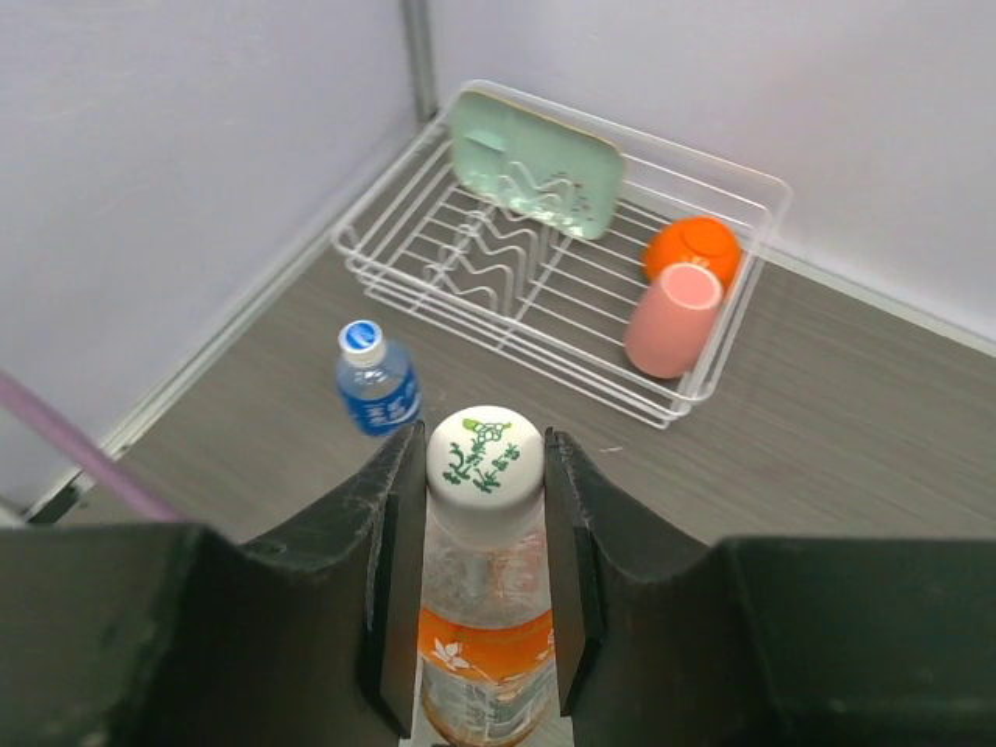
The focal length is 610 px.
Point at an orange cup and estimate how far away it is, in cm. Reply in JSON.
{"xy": [704, 241], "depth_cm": 67.0}
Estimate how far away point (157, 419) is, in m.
0.645
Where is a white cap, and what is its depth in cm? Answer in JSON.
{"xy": [486, 450], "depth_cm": 14.1}
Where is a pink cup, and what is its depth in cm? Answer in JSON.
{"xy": [676, 315], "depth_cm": 56.8}
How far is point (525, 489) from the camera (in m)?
0.137
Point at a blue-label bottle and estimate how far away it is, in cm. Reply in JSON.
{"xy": [375, 372], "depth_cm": 46.6}
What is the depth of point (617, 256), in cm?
73.8
